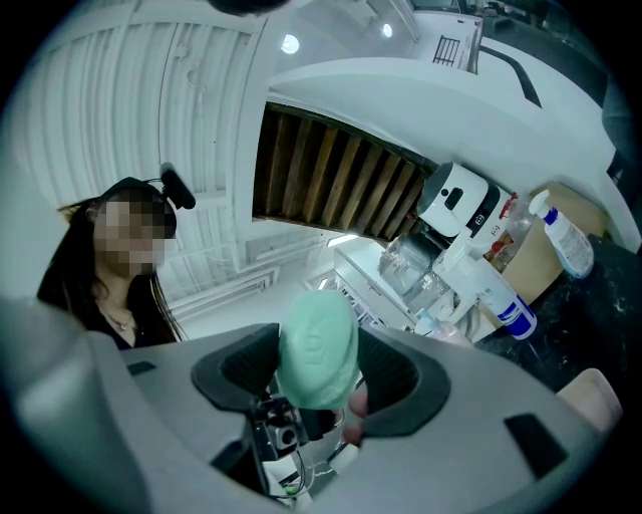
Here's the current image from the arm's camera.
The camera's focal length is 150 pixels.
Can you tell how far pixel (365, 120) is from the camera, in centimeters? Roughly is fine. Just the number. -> 130
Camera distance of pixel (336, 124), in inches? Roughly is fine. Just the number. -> 51
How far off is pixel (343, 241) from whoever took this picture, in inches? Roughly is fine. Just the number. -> 141
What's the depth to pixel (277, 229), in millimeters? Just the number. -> 2077
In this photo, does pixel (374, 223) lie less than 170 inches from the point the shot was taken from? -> Yes
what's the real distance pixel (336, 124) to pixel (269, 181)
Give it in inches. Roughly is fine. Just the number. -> 37
